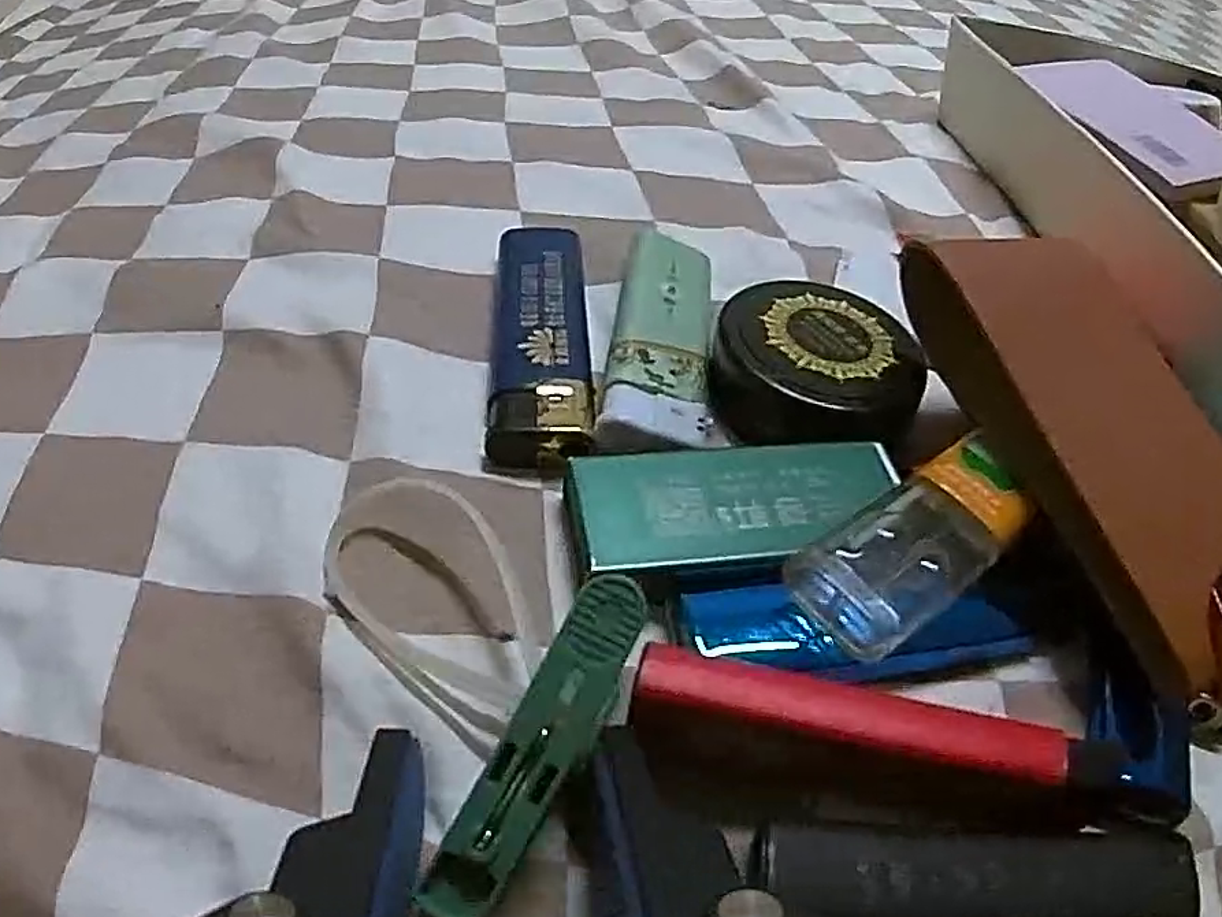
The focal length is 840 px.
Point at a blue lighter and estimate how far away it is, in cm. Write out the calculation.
Position in the image: (539, 422)
Edge pixels: (491, 349), (589, 349)
Apparent size = 589 - 491 = 98 px
True size: about 2.1 cm
Distance from the camera = focal length * true size / apparent size = 840 * 2.1 / 98 = 18.0 cm
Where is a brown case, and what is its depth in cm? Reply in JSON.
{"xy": [1025, 329], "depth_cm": 13.7}
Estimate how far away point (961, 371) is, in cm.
14.8
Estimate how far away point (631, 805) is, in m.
0.094
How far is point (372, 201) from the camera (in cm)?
24.1
